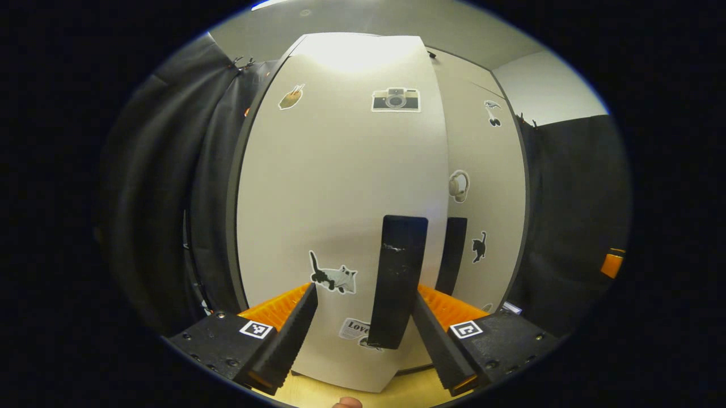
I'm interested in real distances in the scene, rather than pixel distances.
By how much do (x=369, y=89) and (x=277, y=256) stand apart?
209mm

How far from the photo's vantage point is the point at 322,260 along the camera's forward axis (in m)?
0.15

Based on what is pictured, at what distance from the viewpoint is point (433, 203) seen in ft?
0.42

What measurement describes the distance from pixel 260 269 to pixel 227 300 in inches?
24.77

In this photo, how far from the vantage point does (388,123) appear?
0.455 ft

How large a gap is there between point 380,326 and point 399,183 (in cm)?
14.1

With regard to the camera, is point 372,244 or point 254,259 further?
point 254,259

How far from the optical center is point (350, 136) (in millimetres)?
145

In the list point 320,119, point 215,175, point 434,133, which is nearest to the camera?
point 434,133

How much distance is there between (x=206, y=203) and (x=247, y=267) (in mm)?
476

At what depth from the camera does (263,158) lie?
165 millimetres

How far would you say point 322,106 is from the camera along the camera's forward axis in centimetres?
15.3

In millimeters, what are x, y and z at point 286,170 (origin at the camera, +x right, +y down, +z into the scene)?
(-72, -39, 157)

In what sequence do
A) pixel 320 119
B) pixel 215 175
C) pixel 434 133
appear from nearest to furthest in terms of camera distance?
pixel 434 133
pixel 320 119
pixel 215 175

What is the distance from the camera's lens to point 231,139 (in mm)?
467

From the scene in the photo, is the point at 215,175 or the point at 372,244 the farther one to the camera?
the point at 215,175

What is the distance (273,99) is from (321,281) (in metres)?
0.24

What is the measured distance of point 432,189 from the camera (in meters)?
0.13

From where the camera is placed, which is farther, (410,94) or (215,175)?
(215,175)

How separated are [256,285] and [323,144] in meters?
0.19

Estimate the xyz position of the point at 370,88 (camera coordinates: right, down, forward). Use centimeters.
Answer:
(0.8, -13.4, 14.4)

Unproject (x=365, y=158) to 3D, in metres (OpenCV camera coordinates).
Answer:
(0.002, -0.044, 0.141)

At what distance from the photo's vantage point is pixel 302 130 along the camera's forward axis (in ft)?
0.51
